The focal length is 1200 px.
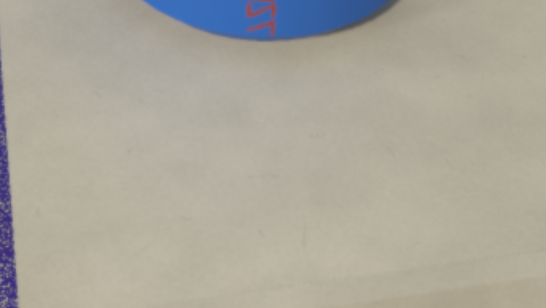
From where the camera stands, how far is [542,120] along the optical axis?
10.71 inches

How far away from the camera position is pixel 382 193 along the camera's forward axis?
0.830 ft

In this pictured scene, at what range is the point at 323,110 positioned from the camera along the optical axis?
27.1 centimetres

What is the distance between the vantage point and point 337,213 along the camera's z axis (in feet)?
0.81

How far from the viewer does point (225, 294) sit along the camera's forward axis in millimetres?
232

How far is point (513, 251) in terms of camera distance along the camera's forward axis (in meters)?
0.24

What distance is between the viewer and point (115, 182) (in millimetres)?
252

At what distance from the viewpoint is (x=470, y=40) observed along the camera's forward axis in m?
0.29

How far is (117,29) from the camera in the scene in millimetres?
289
